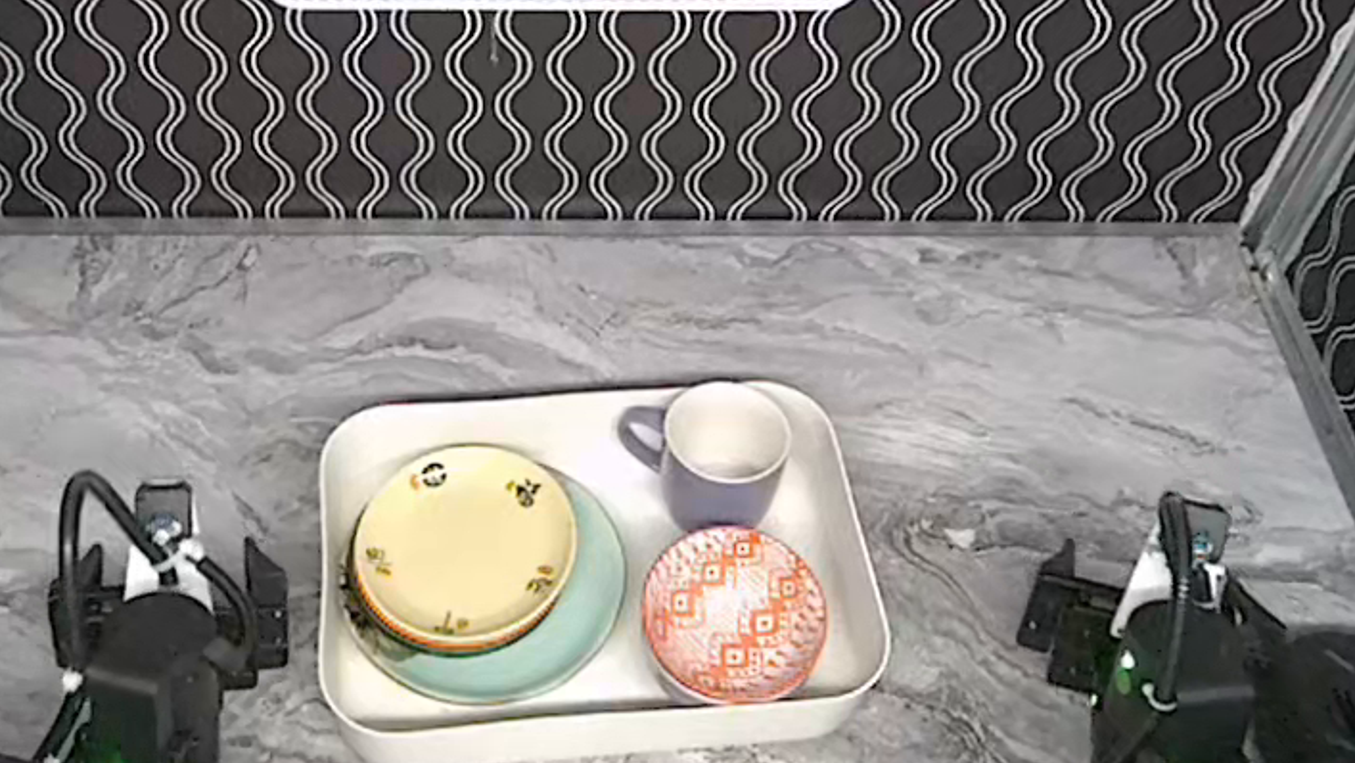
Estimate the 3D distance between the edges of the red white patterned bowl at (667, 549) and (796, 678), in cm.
11.7
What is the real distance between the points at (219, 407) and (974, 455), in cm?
57.8
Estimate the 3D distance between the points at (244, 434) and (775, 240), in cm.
47.7
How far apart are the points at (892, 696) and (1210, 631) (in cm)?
26.4
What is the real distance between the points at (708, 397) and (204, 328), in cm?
42.0
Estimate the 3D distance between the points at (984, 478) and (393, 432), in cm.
44.4
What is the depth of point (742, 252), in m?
1.214
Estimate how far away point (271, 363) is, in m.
1.141
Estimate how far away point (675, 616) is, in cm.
94.0
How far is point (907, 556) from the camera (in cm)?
102.8
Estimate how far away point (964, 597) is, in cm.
101.0
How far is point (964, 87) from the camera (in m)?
1.164
